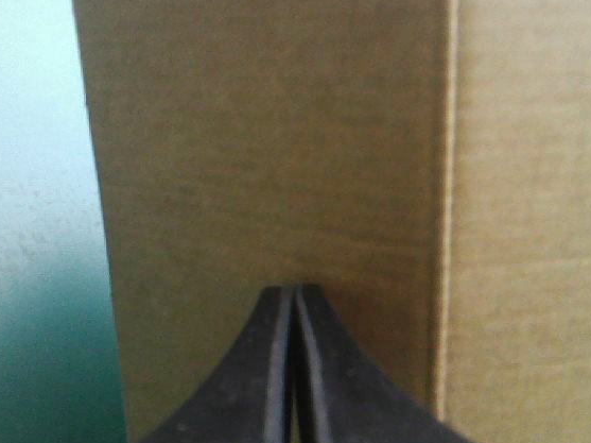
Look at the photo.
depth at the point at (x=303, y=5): 11 cm
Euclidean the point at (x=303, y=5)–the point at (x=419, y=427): 8 cm
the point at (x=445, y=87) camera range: 9 cm
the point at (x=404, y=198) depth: 10 cm
